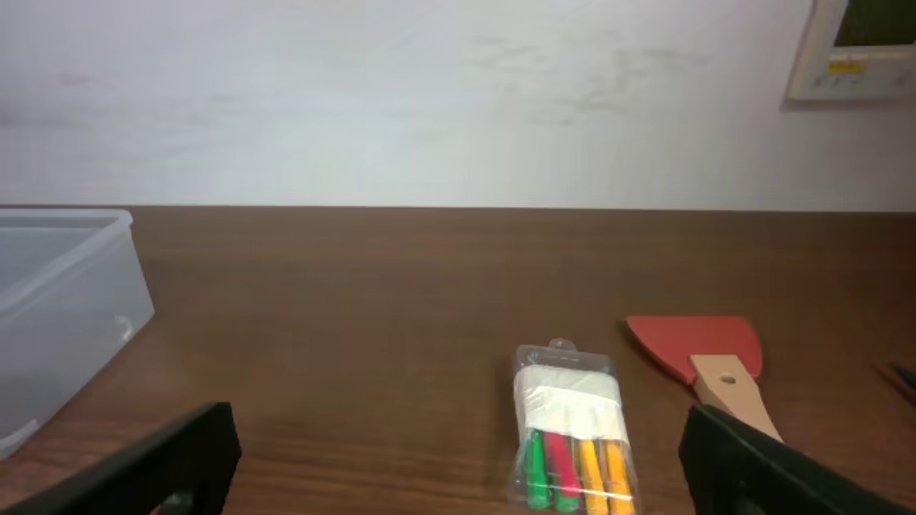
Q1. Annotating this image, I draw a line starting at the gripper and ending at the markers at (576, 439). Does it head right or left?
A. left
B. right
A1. B. right

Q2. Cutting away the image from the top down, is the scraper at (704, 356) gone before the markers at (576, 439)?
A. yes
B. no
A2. A. yes

